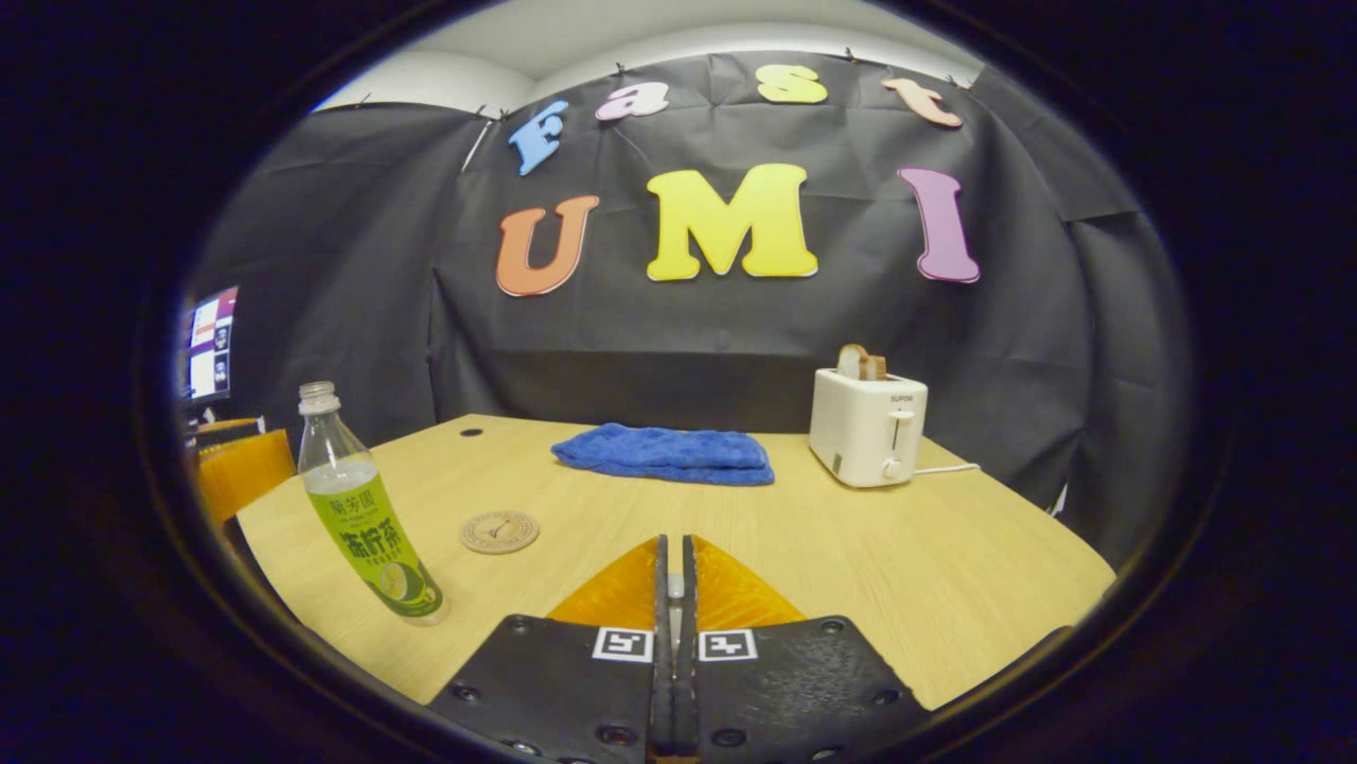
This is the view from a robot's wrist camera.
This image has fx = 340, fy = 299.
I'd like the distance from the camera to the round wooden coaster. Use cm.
30 cm.

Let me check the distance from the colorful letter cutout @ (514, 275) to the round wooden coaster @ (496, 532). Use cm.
74 cm.

